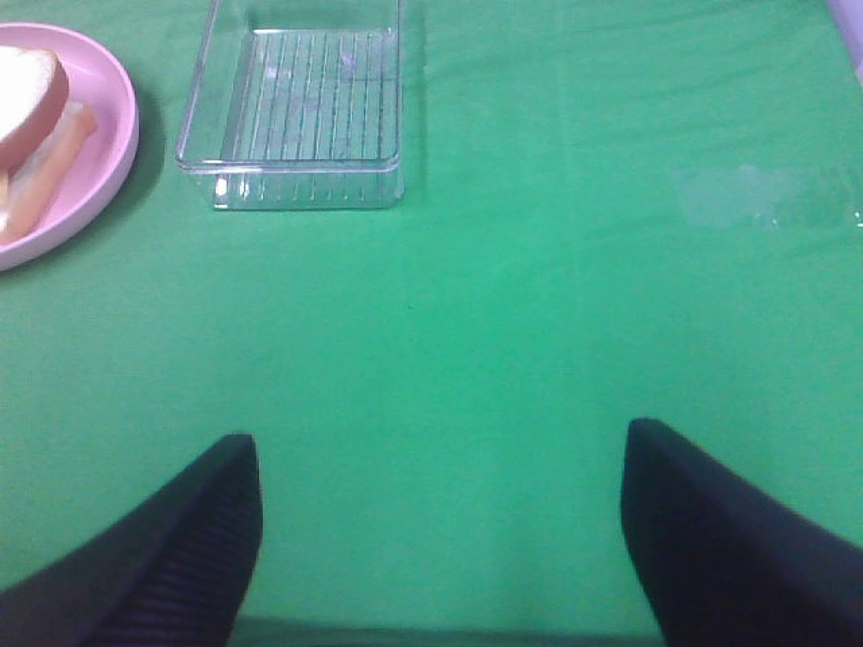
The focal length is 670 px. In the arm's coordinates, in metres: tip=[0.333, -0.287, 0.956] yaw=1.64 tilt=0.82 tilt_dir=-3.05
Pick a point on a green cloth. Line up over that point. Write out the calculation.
Green cloth: at (622, 239)
Where the gripper would land: (431, 572)
Error right in the picture: about 0.121 m
Error up in the picture: about 0.194 m
Picture right, in the arm's axes = (cos(yaw), sin(yaw)) = (cos(1.64), sin(1.64)) = (-0.069, 0.998)
Picture up, in the arm's axes = (-sin(yaw), cos(yaw)) = (-0.998, -0.069)
Move = error right * picture right + error up * picture up = 0.121 * (-0.069, 0.998) + 0.194 * (-0.998, -0.069) = (-0.202, 0.107) m
Target = tip + move = (0.333, -0.287) + (-0.202, 0.107) = (0.131, -0.180) m
Distance to move = sqrt((-0.202)^2 + 0.107^2) = 0.229 m
Lined up before moving (within 0.02 m)? 0.229 >= 0.02, so no
